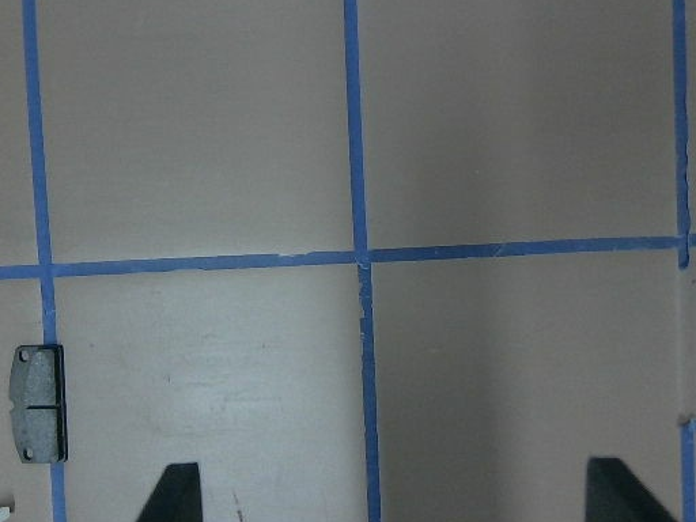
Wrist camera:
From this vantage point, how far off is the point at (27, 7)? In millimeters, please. 454 millimeters
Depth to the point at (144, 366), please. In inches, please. 19.2 inches
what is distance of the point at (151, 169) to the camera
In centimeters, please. 46.9 centimeters
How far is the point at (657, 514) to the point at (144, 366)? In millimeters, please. 428 millimeters
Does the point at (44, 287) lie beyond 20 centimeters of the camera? Yes
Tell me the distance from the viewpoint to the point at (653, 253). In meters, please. 0.476 meters
